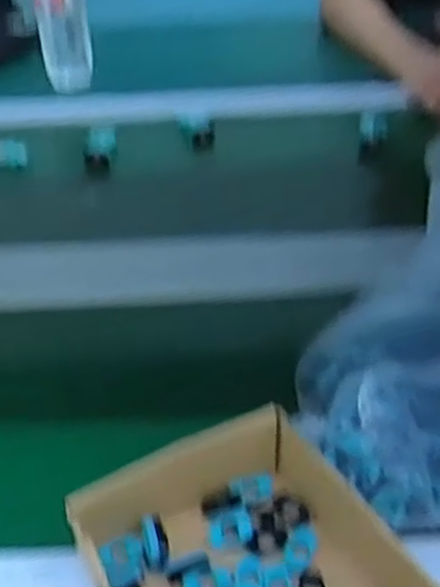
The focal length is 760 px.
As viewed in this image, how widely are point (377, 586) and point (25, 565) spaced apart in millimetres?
250

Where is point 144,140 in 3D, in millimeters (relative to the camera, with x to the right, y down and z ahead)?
(-100, -197, 1023)

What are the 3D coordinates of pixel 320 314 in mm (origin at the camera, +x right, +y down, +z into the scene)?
(83, 19, 640)

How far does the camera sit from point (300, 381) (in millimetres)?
645

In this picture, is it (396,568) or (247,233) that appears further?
(247,233)

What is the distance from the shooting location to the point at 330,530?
52.4cm

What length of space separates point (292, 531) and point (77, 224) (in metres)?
0.627

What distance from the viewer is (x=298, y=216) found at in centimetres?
103.4

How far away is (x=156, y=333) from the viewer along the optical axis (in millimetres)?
713

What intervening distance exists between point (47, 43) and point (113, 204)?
285 mm

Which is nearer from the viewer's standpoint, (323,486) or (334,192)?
(323,486)

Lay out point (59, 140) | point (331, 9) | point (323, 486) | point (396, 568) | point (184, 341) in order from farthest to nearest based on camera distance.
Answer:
1. point (331, 9)
2. point (59, 140)
3. point (184, 341)
4. point (323, 486)
5. point (396, 568)

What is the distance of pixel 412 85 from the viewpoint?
1.106m

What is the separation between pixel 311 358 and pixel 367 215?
429mm

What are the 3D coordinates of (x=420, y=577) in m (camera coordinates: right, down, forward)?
(0.122, 0.173, 0.454)

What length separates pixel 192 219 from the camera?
1.053 metres

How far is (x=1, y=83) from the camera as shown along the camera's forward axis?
123.4cm

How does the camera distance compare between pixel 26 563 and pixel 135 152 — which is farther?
pixel 135 152

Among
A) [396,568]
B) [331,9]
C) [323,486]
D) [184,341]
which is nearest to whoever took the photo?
[396,568]

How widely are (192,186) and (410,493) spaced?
609 mm

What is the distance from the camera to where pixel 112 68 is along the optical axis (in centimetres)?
248.0

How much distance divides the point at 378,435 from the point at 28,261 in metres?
0.677

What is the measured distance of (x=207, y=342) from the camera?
27.35 inches
